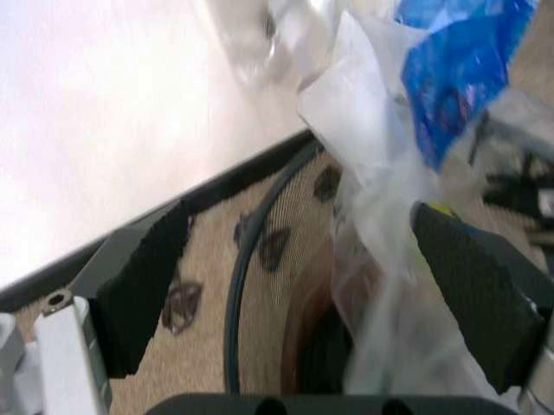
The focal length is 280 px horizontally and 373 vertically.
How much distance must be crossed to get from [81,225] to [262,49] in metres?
0.360

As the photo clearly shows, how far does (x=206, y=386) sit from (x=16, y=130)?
35.1 centimetres

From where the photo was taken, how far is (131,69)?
35.0 cm

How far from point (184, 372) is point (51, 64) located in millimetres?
346

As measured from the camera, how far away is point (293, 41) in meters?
0.291

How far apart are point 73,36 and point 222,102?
0.187 metres

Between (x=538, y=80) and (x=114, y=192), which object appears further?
(x=538, y=80)

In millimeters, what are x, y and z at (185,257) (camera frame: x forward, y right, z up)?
(504, -162, -61)

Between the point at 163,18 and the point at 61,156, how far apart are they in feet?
0.661

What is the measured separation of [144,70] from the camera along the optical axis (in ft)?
1.166

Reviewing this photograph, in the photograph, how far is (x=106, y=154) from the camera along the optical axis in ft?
1.319

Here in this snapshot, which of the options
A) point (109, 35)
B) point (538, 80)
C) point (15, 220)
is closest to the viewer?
point (109, 35)

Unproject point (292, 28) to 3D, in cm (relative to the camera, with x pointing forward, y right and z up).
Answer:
(28.5, 1.7, 14.1)

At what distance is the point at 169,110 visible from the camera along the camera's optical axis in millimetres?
401

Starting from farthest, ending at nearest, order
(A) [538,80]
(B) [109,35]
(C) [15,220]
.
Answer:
(A) [538,80]
(C) [15,220]
(B) [109,35]

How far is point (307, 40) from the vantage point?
0.294 m

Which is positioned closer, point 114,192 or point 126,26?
point 126,26

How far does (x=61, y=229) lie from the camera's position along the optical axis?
1.461ft

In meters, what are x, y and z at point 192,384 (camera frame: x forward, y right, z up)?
(0.414, -0.123, -0.191)

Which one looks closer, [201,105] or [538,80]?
[201,105]

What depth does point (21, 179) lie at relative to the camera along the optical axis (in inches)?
14.76

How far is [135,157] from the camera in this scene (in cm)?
42.3

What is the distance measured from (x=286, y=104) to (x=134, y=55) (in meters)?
0.231
